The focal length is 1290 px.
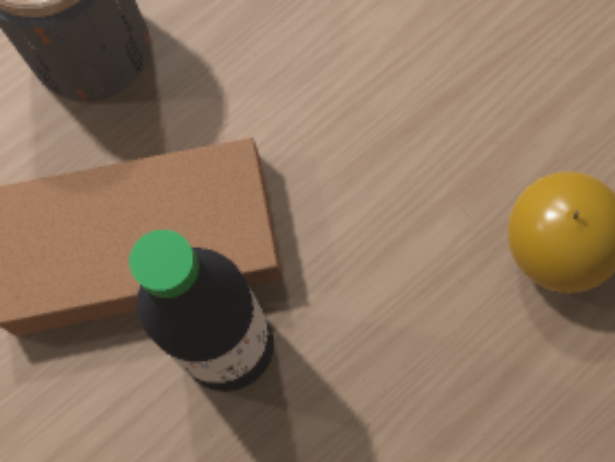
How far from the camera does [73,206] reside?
846mm

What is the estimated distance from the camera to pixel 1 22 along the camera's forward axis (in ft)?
2.623

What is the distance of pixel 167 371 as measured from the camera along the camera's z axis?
2.805 feet

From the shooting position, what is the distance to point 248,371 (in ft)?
2.659

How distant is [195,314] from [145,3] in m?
0.319

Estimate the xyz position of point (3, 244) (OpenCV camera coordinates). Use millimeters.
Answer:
(-187, 8, 843)

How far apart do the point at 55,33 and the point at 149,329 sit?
7.88 inches

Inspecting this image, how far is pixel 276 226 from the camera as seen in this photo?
0.875 meters

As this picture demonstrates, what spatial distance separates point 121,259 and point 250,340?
0.395 ft

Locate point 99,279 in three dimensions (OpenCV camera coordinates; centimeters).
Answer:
(-12.7, 3.0, 83.2)

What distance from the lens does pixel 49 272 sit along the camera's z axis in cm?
83.6

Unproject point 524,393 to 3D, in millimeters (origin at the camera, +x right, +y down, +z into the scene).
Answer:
(141, 106, 832)

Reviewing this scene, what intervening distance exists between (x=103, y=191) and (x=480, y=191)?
245 millimetres

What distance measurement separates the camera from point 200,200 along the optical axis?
2.759 feet

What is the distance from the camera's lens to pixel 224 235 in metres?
0.834

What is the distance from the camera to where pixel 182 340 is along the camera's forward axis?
2.307 feet
